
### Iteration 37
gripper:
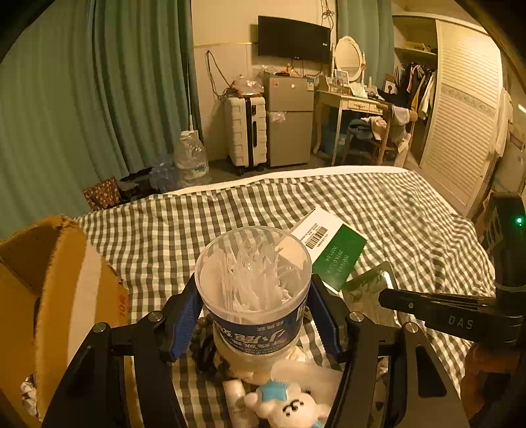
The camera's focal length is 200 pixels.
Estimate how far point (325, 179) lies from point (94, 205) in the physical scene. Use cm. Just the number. 157
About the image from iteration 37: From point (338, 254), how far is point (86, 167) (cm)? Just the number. 174

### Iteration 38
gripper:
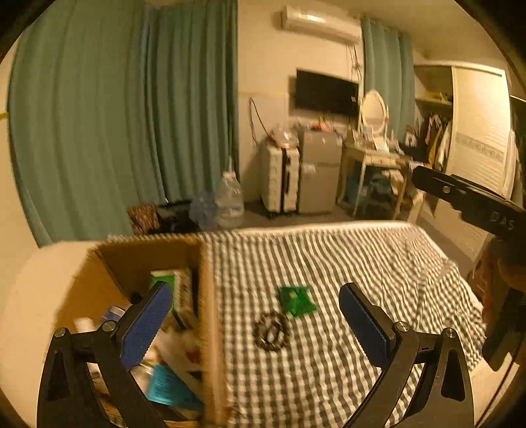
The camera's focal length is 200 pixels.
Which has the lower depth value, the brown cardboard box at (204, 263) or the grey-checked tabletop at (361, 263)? brown cardboard box
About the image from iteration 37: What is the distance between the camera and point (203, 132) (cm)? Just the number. 170
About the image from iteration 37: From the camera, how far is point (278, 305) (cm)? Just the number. 8
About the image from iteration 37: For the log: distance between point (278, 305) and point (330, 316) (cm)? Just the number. 2
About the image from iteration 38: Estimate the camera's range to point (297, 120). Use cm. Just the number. 180
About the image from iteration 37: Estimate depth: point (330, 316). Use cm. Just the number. 7
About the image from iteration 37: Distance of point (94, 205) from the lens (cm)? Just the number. 116
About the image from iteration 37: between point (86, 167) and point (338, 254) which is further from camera point (86, 167)
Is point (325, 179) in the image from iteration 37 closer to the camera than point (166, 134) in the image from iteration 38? yes
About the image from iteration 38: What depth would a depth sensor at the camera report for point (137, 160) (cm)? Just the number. 157
